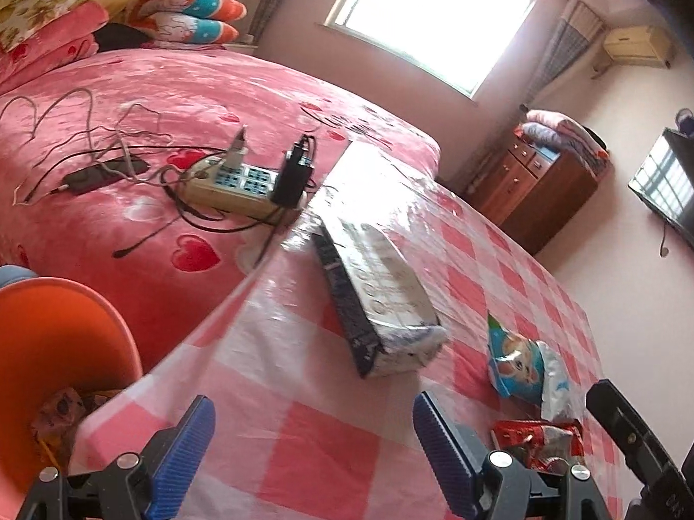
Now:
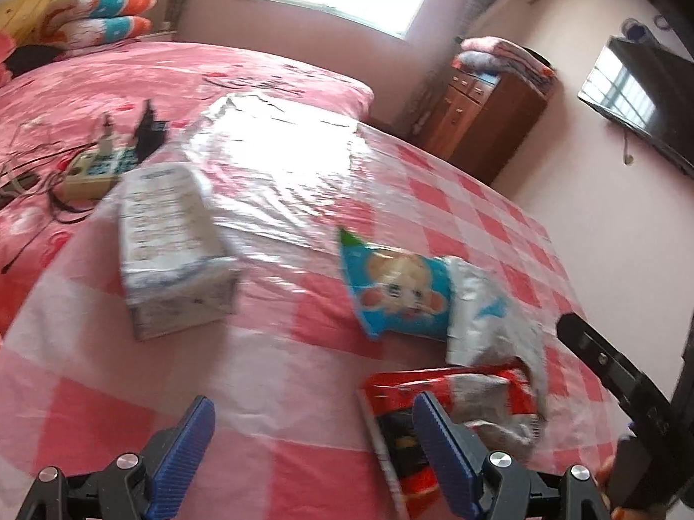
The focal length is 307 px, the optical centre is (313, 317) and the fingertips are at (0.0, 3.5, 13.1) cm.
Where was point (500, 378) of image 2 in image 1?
[567, 431]
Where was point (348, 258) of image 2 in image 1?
[491, 336]
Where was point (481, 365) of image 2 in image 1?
[558, 422]
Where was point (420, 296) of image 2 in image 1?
[528, 370]
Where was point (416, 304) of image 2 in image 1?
[526, 376]
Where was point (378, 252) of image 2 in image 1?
[508, 335]
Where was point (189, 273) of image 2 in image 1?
[422, 335]
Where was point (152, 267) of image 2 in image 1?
[390, 322]
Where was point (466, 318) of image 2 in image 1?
[550, 388]
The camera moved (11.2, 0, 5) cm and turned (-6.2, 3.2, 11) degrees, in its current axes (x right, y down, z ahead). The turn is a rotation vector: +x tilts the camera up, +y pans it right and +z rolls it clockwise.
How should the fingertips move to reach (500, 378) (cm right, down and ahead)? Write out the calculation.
Match in image 1: (567, 431)
Lens distortion: too large to triangulate
Depth ≈ 15.0 cm
Right of the camera ≈ 10.7 cm
Down from the camera ≈ 3.5 cm
From the fingertips = (right, down, depth) - fingertips = (10.7, 3.5, 15.0) - (0.0, 3.5, 13.1) = (10.7, 0.0, 1.9) cm
Is that point where the fingertips would close? no
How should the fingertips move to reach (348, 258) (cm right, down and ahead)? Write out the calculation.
Match in image 1: (491, 336)
Lens distortion: too large to triangulate
Depth ≈ 17.7 cm
Right of the camera = (x - centre x) · depth / focal length = (348 - 313) · 17.7 / 307 = 2.0 cm
Down from the camera = (y - centre y) · depth / focal length = (258 - 317) · 17.7 / 307 = -3.4 cm
From the fingertips = (right, down, depth) - fingertips = (2.0, -3.4, 17.7) - (0.0, 3.5, 13.1) = (2.0, -6.9, 4.6) cm
Is that point where the fingertips would close? no
